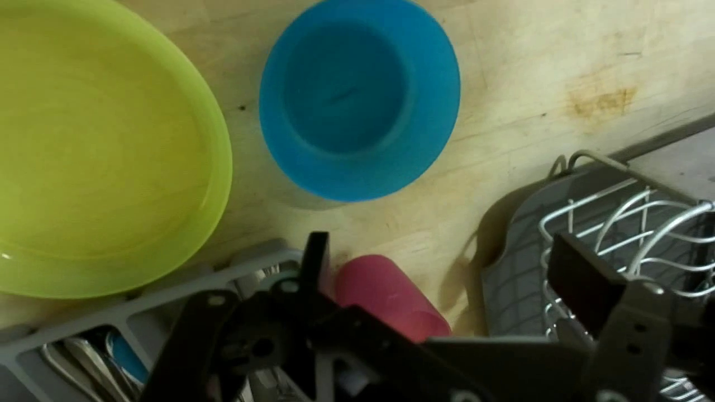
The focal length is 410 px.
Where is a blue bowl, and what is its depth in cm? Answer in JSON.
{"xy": [360, 101], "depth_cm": 27.9}
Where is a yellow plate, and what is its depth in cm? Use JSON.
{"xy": [94, 148], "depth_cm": 24.6}
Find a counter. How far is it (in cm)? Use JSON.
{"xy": [530, 66], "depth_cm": 30.5}
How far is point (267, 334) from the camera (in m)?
0.113
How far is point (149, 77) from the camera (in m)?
0.238
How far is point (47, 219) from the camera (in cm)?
25.7
